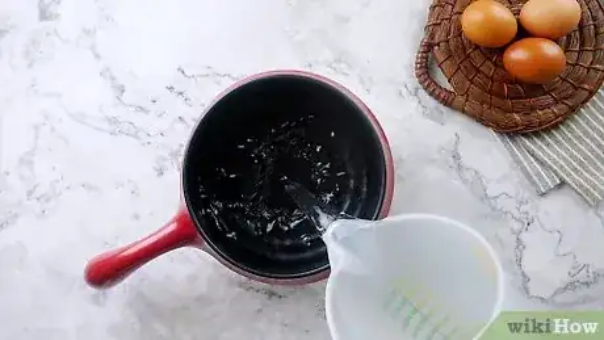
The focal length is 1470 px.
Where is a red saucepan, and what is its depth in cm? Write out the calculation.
Location: (254, 173)
Endpoints: (93, 286), (369, 113)
Size in pixels = √((369 − 93)² + (286 − 113)²) = 326 px
True size ≈ 29.9 cm
Depth = focal length × true size / size in pixels = 1470 × 29.9 / 326 = 134.8 cm
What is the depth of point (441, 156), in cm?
136.7
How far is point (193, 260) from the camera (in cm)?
136.4
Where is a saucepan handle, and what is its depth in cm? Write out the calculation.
Location: (141, 252)
Endpoints: (86, 280), (193, 225)
Size in pixels = √((193 − 86)² + (280 − 225)²) = 120 px
True size ≈ 10.4 cm
Depth = focal length × true size / size in pixels = 1470 × 10.4 / 120 = 127.4 cm
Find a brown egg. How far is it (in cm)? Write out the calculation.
Location: (535, 61)
Endpoints: (503, 59), (565, 62)
Size in pixels = √((565 − 503)² + (62 − 59)²) = 62 px
True size ≈ 5.6 cm
Depth = focal length × true size / size in pixels = 1470 × 5.6 / 62 = 132.8 cm
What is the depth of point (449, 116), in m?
1.37
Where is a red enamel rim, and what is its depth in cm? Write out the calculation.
Location: (386, 175)
Endpoints: (258, 280), (342, 85)
Size in pixels = √((342 − 258)² + (280 − 85)²) = 212 px
True size ≈ 18.6 cm
Depth = focal length × true size / size in pixels = 1470 × 18.6 / 212 = 129.0 cm
